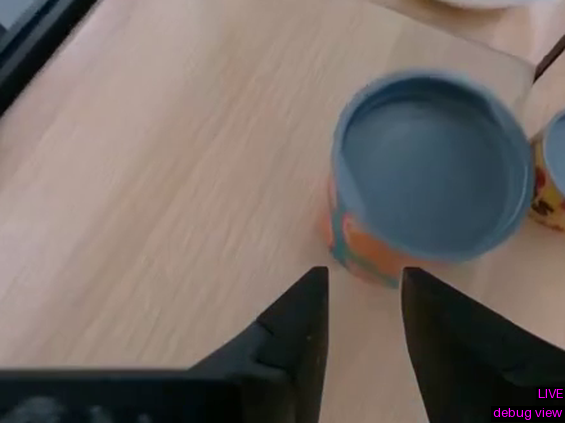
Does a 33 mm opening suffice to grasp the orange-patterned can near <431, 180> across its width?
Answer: no
